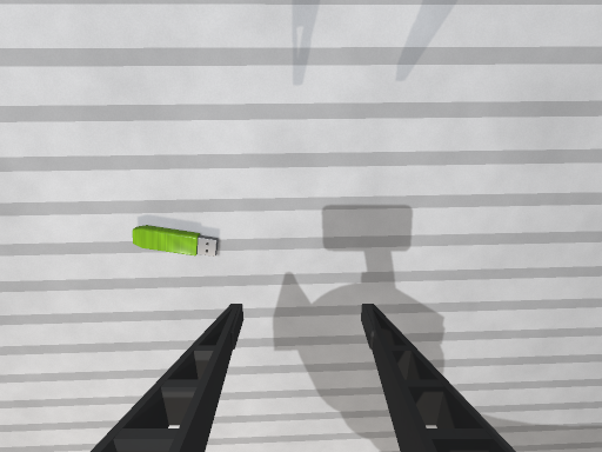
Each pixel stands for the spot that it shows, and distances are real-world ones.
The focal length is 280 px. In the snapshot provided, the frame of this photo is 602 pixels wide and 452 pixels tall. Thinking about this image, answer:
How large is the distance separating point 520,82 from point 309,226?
0.487ft

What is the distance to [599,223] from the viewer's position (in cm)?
19.6

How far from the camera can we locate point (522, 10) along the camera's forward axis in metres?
0.151

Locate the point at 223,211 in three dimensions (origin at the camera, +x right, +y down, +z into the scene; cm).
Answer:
(-5.0, -1.0, 18.4)

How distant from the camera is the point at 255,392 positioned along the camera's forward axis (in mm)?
240

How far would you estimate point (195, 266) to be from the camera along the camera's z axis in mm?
197

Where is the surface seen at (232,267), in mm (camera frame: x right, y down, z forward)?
(-48, 29, 198)

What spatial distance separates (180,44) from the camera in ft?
0.497

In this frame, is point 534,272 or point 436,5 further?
point 534,272

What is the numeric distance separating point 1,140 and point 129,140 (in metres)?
0.073

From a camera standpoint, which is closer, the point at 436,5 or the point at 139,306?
the point at 436,5

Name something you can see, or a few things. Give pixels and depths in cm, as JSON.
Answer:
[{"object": "plug", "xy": [174, 240], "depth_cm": 18.1}]

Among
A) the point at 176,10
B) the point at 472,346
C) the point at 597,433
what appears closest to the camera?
the point at 176,10

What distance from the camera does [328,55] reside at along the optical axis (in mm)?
156

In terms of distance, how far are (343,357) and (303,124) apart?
18.0 centimetres

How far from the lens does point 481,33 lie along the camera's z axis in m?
0.154

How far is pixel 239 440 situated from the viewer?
0.851 ft

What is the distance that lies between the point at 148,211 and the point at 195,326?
93mm
